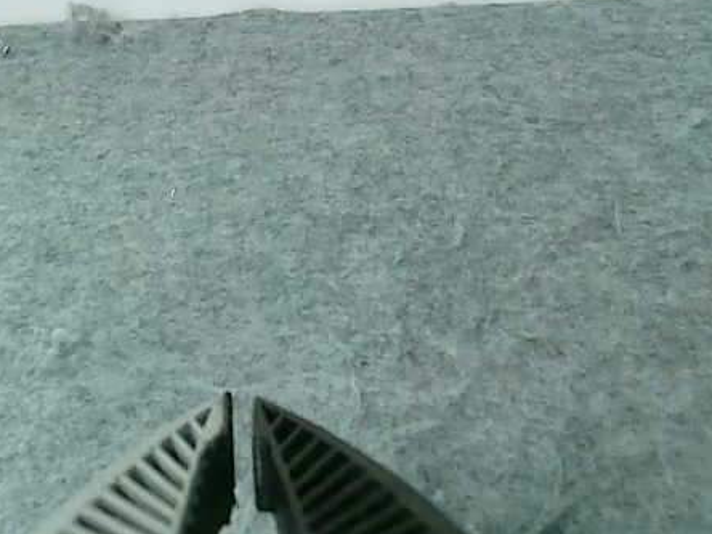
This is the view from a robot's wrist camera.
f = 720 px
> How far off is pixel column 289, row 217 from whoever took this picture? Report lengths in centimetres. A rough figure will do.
29 cm
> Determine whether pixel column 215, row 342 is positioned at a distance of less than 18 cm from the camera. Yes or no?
No
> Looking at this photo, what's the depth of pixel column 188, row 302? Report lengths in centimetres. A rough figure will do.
26 cm
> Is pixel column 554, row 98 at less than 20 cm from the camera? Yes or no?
No
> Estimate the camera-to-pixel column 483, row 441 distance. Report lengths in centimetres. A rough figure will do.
22 cm
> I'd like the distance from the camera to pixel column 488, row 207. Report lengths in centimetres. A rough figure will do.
29 cm
